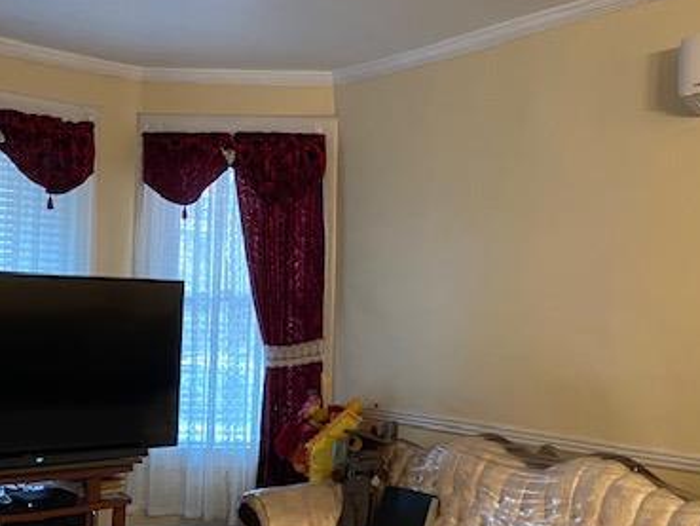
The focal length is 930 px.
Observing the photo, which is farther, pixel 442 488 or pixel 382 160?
pixel 382 160

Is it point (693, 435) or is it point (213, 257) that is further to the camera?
point (213, 257)

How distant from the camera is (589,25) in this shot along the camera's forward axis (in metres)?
3.85

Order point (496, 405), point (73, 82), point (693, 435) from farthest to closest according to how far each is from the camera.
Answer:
point (73, 82), point (496, 405), point (693, 435)

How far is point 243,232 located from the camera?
5094 mm

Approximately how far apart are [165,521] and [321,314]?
1420 millimetres

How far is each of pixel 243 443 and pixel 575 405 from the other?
206cm

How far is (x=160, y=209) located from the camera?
5.22 metres

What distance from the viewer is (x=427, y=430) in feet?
14.9

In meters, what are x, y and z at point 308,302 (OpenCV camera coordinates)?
(-0.22, 0.22, 5.07)

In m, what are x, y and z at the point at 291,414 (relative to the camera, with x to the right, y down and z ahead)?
(-0.31, 0.81, 5.00)

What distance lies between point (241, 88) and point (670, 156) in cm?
259

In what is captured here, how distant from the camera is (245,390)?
518 centimetres

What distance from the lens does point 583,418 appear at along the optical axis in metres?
3.78

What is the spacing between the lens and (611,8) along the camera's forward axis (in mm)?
3738

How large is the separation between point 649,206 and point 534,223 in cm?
59

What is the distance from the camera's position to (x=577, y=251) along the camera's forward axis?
384 cm

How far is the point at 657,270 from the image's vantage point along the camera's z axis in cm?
353

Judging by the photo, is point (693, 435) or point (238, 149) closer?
point (693, 435)

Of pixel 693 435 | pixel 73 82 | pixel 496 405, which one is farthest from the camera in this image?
pixel 73 82

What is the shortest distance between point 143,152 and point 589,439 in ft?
9.48

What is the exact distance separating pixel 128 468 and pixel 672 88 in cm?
288

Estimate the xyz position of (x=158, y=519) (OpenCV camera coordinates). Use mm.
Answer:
(-1044, 1405, 5196)
